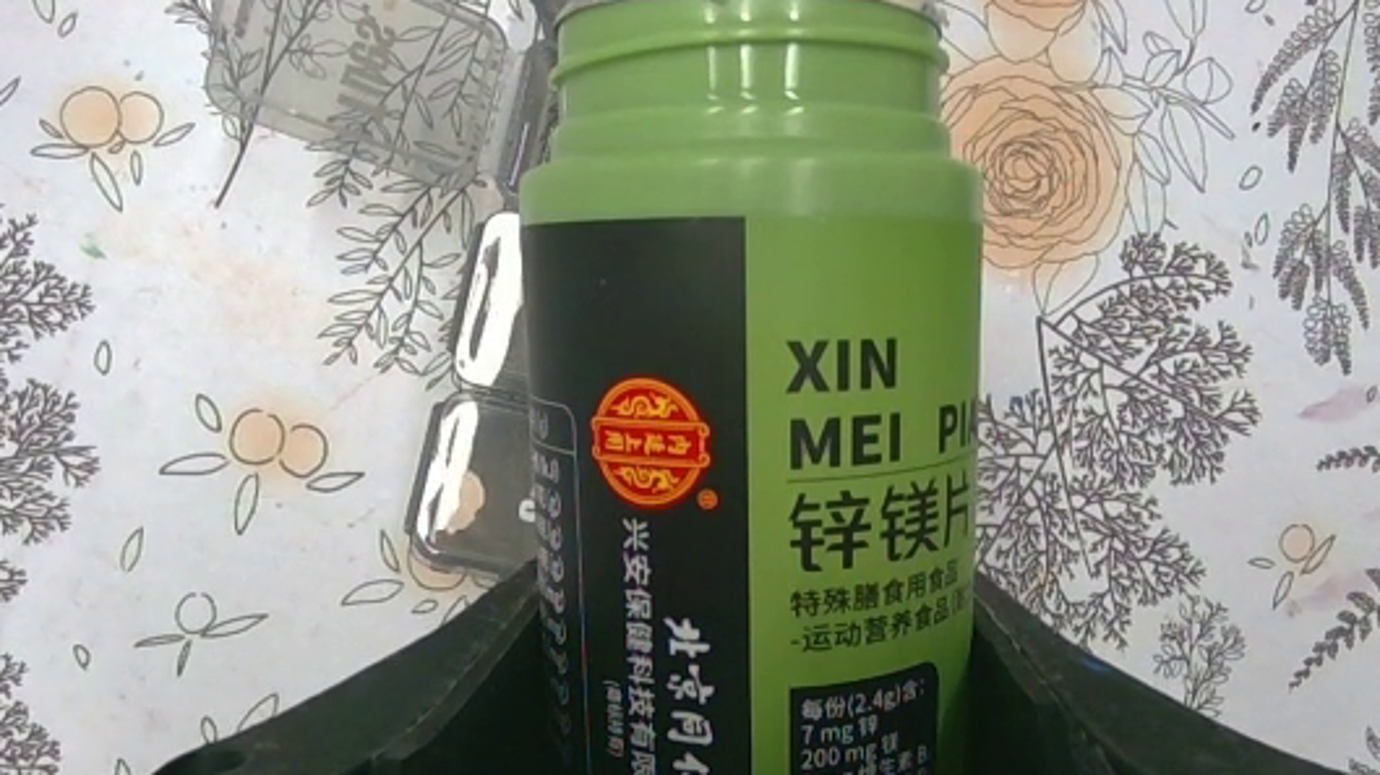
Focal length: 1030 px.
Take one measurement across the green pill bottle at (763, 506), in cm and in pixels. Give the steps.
Physical size ≈ 4.5 cm
Edges: (533, 506), (974, 506)
Size in the image = 974 - 533 = 441 px
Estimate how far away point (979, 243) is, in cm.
10.2
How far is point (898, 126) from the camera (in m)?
0.093
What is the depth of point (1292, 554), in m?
0.198
